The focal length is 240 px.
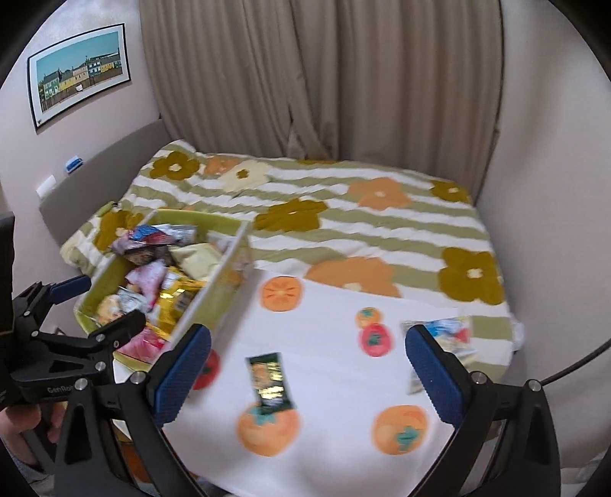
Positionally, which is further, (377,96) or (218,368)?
(377,96)

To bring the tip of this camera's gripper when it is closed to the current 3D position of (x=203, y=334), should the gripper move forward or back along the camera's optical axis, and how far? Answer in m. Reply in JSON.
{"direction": "back", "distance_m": 0.031}

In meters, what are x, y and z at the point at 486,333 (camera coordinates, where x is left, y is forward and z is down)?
(-0.498, 0.480, 0.202)

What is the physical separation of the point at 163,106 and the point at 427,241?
1.80 metres

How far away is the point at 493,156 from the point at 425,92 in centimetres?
49.3

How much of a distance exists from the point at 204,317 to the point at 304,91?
1.19 metres

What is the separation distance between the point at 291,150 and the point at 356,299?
3.744 ft

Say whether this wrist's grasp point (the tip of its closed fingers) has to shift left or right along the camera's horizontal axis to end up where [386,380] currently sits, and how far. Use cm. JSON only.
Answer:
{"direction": "right", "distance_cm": 11.8}

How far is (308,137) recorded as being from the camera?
3.895 feet

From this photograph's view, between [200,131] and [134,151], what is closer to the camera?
[134,151]

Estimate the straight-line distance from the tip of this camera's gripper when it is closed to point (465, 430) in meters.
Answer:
0.10

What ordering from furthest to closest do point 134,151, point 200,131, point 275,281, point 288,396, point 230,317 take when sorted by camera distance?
point 200,131, point 134,151, point 275,281, point 230,317, point 288,396

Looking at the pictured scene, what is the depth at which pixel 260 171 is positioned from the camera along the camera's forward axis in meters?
1.11

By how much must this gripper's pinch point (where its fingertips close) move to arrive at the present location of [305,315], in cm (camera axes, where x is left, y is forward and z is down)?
(0.3, 26.5, 5.9)

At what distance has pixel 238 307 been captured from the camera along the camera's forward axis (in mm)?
409

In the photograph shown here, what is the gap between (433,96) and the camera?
85.8 centimetres

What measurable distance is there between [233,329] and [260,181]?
874 millimetres

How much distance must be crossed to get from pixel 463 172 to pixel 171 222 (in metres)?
1.40

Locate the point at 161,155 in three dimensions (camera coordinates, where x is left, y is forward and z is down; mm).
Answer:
(878, 1113, -634)

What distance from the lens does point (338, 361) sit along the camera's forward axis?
33.2cm

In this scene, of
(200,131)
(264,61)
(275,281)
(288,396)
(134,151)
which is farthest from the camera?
(200,131)

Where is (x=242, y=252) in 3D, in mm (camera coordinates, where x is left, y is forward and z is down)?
(109, 390, -12)

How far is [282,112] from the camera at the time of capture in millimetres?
1137

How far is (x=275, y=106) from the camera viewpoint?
1.11m

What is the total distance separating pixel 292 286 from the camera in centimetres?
43.9

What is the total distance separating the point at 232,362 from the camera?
1.104ft

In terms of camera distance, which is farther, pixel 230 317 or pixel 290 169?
pixel 290 169
